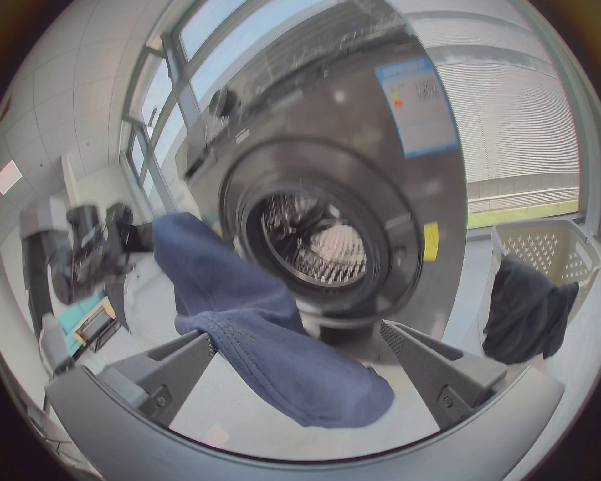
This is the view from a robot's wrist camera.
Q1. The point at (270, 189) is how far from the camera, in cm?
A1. Approx. 27.7 cm

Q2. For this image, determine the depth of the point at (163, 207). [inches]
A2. Approx. 83.5 in

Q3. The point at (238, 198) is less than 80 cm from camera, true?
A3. Yes

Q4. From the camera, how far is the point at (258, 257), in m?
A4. Approx. 0.428 m

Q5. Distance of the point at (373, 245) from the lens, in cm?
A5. Approx. 24.3 cm

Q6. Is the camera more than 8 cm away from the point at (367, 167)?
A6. Yes

